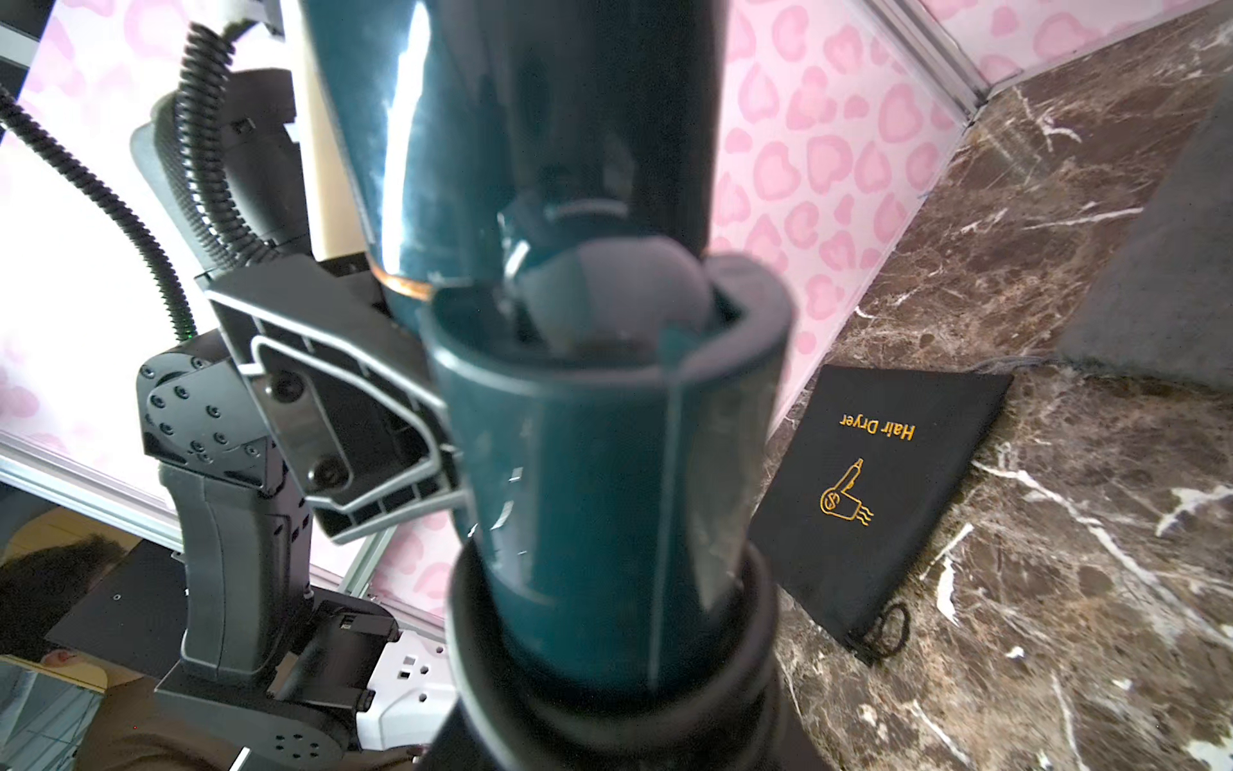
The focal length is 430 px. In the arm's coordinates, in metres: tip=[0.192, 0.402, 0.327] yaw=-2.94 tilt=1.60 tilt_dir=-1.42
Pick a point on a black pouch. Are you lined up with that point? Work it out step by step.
Black pouch: pixel (892, 429)
Where the gripper would land, going straight down: below the image
Gap right in the image ≈ 0.050 m
Gap up in the image ≈ 0.313 m
Image right, in the arm's axes = (cos(yaw), sin(yaw)) = (cos(-2.94), sin(-2.94)) = (-0.980, -0.200)
Image up, in the arm's axes = (-sin(yaw), cos(yaw)) = (0.200, -0.980)
Move = gap right * image right + gap up * image up = 0.050 * (-0.980, -0.200) + 0.313 * (0.200, -0.980) = (0.014, -0.317) m
Target = tip + move = (0.192, 0.402) + (0.014, -0.317) = (0.206, 0.085) m
Length of the move = sqrt(0.014^2 + (-0.317)^2) = 0.317 m
Lined up (within 0.02 m)? 0.317 >= 0.02, so no
